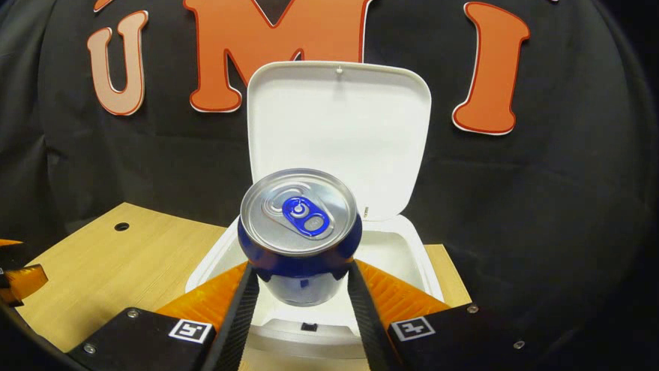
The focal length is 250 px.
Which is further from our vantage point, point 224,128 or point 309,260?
point 224,128

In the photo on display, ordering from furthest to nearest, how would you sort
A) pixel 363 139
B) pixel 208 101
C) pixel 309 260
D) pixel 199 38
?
pixel 208 101
pixel 199 38
pixel 363 139
pixel 309 260

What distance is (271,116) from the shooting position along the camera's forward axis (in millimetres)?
235

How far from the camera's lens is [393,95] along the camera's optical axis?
214mm

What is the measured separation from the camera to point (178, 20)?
280 millimetres

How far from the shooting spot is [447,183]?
1.512 feet

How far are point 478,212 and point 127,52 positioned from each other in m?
0.931

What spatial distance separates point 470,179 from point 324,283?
45.7 cm

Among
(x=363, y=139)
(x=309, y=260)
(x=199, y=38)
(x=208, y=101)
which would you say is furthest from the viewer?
(x=208, y=101)

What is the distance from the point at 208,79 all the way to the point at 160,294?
50.4 centimetres

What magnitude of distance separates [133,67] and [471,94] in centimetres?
70.1

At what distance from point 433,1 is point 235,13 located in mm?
332

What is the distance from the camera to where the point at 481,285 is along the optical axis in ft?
1.799

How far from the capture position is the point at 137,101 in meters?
0.393

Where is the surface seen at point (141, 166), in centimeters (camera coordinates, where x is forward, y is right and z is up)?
(52.1, -52.3, 4.7)

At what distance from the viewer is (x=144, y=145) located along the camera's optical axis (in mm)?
476

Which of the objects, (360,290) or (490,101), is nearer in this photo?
(360,290)

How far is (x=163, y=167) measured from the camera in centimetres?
51.5

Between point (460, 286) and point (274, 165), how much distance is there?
54.0 centimetres

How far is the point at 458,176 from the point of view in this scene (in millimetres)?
449

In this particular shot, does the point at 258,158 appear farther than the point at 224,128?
No

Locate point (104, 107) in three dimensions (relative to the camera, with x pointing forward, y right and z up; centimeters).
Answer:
(40.5, -61.2, 22.9)

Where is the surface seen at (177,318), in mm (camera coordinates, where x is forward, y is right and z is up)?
(67, -56, -62)
